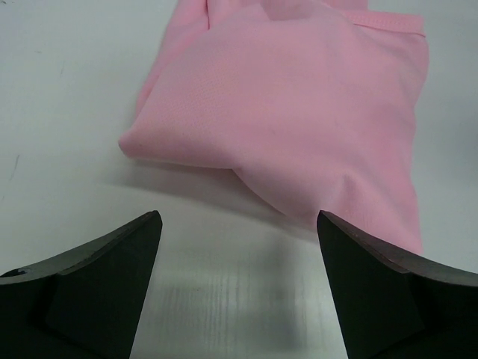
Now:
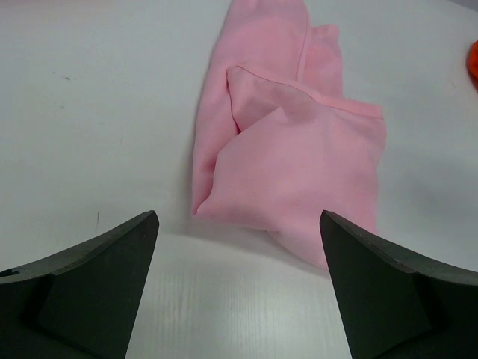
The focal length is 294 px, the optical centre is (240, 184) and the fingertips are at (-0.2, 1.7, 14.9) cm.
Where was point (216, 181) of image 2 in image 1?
[148, 99]
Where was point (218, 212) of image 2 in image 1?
[146, 141]
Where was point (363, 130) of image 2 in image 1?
[392, 50]
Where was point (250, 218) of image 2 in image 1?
[195, 149]
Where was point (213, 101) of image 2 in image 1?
[185, 19]
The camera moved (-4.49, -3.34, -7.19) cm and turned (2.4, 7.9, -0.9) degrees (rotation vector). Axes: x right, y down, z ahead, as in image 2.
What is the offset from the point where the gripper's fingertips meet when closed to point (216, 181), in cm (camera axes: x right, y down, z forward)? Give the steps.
Same point in image 1: (148, 99)
Lens distortion: small
With the camera's turn undone = (148, 99) rotated by (-2.4, -7.9, 0.9) degrees = (104, 106)
Parallax in x = 104 - 216 = -112 px
Pixels from centre = 104 - 240 = -136 px
Depth = (focal length · move right - pixels from centre · move ahead) / parallax = (294 · (-4.49) - (-136) · (-7.19)) / (-112) = (-1320.06 - 977.84) / (-112) = -2297.9 / (-112) = 20.5 cm
Right of the camera = (x - centre x) · depth / focal length = (216 - 240) · 20.5 / 294 = -1.7 cm
Down from the camera = (y - centre y) · depth / focal length = (181 - 184) · 20.5 / 294 = -0.2 cm
From the fingertips = (right, down, depth) - fingertips = (-1.7, -0.2, 20.5) - (-0.2, 1.7, 14.9) = (-1.5, -1.9, 5.6) cm
Is that point where the fingertips would close? no
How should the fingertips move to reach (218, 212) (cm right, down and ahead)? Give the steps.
Same point in image 1: (146, 141)
Lens distortion: small
With the camera's turn undone = (146, 141) rotated by (-2.4, -7.9, 0.9) degrees = (100, 150)
Parallax in x = 100 - 218 = -118 px
Pixels from centre = 100 - 240 = -140 px
Depth = (focal length · move right - pixels from centre · move ahead) / parallax = (294 · (-4.49) - (-140) · (-7.19)) / (-118) = (-1320.06 - 1006.6) / (-118) = -2326.66 / (-118) = 19.7 cm
Right of the camera = (x - centre x) · depth / focal length = (218 - 240) · 19.7 / 294 = -1.5 cm
Down from the camera = (y - centre y) · depth / focal length = (212 - 184) · 19.7 / 294 = 1.9 cm
From the fingertips = (right, down, depth) - fingertips = (-1.5, 1.9, 19.7) - (-0.2, 1.7, 14.9) = (-1.3, 0.2, 4.8) cm
Is that point where the fingertips would close? no
